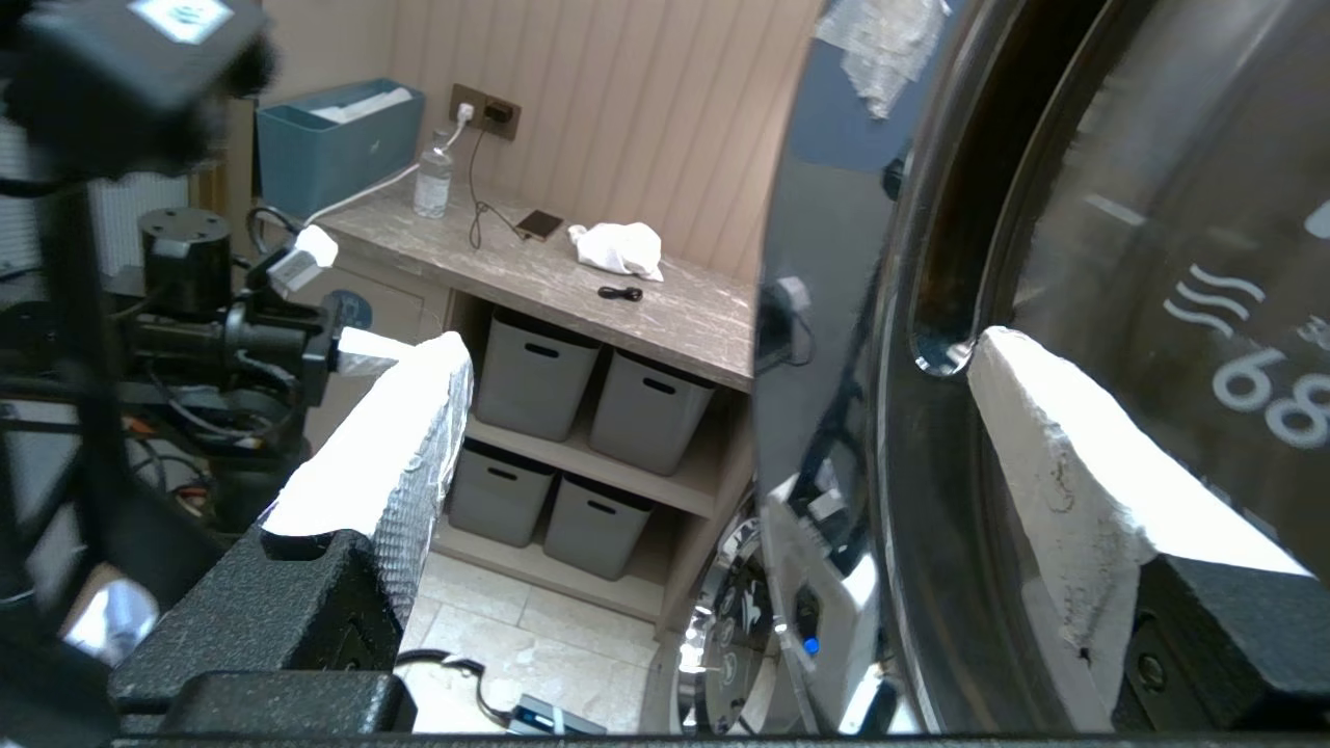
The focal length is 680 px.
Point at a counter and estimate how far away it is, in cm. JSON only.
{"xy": [581, 282], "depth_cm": 149.8}
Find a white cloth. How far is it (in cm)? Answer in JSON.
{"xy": [620, 248], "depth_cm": 158.6}
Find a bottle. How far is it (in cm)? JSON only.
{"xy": [431, 178], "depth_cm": 145.0}
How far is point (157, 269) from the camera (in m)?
0.479
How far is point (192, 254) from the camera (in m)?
0.478
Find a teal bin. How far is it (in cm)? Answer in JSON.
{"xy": [337, 141], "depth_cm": 129.7}
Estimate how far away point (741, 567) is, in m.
1.285
